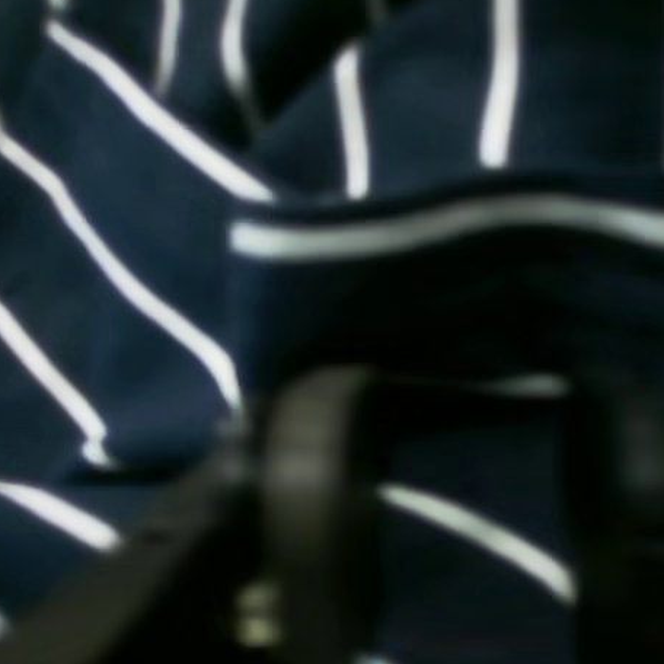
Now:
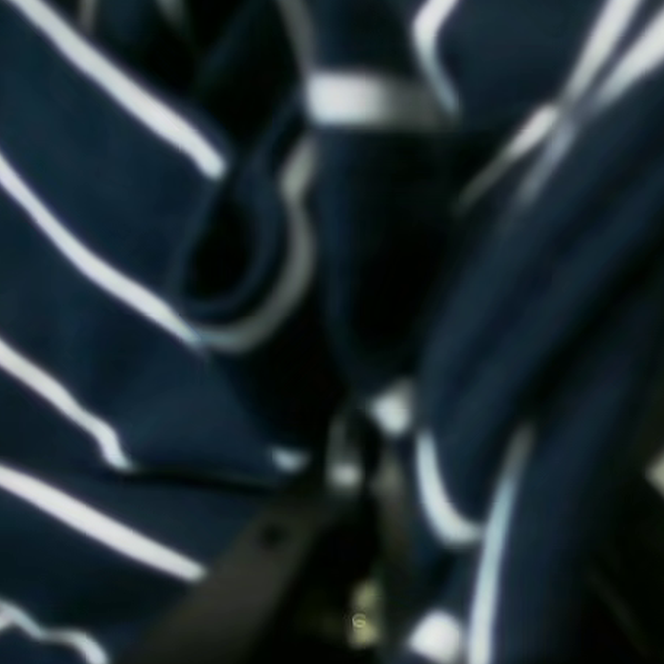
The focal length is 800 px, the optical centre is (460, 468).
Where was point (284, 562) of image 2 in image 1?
on the gripper
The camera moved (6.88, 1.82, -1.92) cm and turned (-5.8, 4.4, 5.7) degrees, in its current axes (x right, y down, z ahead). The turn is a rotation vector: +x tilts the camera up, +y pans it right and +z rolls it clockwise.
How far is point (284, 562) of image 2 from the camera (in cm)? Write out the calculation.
Match in image 1: it moves with the camera, so can't triangulate
Depth by eye: about 8.0 cm
